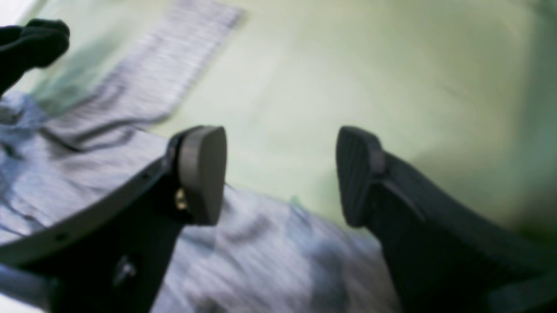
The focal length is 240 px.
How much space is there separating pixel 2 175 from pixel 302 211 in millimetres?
370

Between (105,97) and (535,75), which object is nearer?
(535,75)

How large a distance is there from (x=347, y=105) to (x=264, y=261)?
141mm

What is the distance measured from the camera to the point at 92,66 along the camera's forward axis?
308mm

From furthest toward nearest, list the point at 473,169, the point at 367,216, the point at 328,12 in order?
the point at 328,12
the point at 473,169
the point at 367,216

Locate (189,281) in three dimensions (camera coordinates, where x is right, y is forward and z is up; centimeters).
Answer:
(-7.2, 19.1, -10.0)

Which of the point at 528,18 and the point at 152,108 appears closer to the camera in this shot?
the point at 528,18

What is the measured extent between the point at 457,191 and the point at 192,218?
16.9cm

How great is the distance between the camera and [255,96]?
0.226 metres

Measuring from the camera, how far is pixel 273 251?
17.8 cm

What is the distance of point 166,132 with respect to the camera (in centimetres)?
24.2

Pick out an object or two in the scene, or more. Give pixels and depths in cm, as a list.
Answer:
- sleeve (183,57): 26.7 cm

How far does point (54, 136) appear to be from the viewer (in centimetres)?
27.8

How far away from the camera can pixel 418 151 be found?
0.174 meters

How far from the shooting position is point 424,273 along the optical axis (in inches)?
2.43

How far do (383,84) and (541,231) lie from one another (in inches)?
5.50

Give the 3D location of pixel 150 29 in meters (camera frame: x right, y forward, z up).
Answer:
(-0.161, 0.297, 0.159)

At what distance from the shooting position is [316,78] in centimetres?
21.5
